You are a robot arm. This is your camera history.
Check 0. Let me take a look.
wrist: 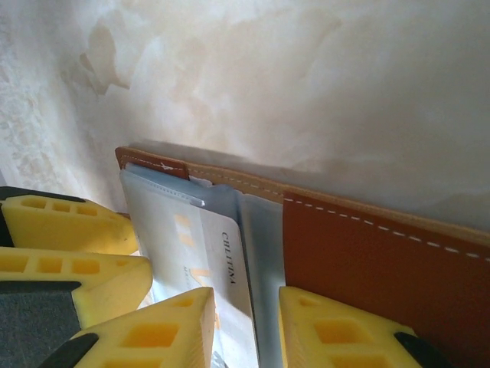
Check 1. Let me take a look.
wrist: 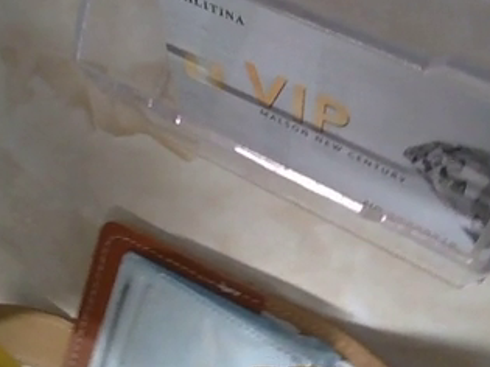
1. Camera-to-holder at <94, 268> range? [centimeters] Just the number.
19.9
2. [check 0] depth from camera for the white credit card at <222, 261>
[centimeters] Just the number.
9.3
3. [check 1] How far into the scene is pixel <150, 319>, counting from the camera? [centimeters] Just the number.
18.2
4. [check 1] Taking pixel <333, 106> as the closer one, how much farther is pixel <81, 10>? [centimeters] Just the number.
6.2
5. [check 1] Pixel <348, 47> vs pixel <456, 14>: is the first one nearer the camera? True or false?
true
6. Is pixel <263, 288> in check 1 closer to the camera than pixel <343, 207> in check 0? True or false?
false
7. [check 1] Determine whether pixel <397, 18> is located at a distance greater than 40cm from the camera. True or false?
false
